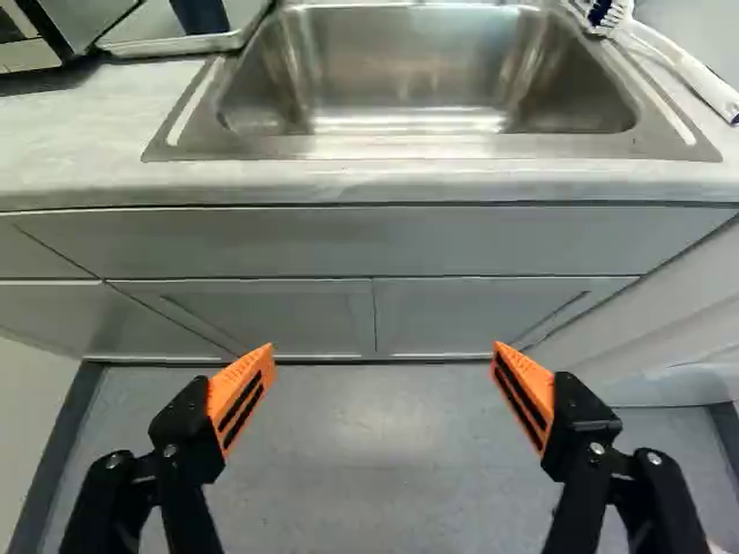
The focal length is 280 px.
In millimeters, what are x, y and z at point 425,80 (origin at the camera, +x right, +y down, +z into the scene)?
(96, -440, 582)

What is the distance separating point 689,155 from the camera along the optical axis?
284 millimetres

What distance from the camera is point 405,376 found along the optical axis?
983 mm

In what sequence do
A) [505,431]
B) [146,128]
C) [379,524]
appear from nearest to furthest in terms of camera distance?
[146,128]
[379,524]
[505,431]

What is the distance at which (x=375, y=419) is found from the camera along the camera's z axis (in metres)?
0.92

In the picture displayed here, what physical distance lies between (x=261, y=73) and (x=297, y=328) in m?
0.50

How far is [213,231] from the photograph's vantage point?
1.103 ft

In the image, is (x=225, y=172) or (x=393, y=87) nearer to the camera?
(x=225, y=172)

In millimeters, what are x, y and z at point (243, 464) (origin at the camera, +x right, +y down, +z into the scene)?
(-426, 551, 853)

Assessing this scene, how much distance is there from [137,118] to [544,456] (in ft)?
1.66

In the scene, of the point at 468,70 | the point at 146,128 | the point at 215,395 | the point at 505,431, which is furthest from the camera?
the point at 505,431

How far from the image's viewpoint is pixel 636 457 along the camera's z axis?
10.5 cm

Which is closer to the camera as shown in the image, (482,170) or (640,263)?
(482,170)

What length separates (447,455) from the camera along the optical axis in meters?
0.87

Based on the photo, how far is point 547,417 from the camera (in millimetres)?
119

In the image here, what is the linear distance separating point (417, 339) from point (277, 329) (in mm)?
367

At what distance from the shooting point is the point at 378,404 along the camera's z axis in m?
0.94

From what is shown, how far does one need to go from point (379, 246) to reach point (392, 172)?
4.43 inches

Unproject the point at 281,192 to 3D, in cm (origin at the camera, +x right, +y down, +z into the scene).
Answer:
(-10.2, -9.8, 28.5)

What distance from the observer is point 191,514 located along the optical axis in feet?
0.28

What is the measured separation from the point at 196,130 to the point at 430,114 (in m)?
0.50

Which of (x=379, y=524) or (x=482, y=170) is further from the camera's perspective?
(x=379, y=524)

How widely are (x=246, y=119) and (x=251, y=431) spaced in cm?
90.0
